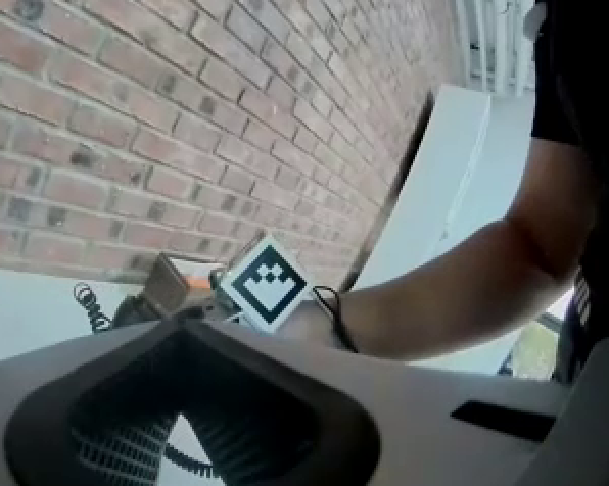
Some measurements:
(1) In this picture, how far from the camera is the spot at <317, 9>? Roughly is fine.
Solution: The camera is 25 inches from the spot at <317, 9>.
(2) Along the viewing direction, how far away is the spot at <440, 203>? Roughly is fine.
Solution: I'd estimate 59 inches.
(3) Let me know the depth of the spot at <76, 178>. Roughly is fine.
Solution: Estimated at 15 inches.
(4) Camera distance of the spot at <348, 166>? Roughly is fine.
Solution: Roughly 44 inches from the viewpoint.
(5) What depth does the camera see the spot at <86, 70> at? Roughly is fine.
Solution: Around 12 inches.
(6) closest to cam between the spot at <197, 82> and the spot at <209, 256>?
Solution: The spot at <197, 82> sits closer.
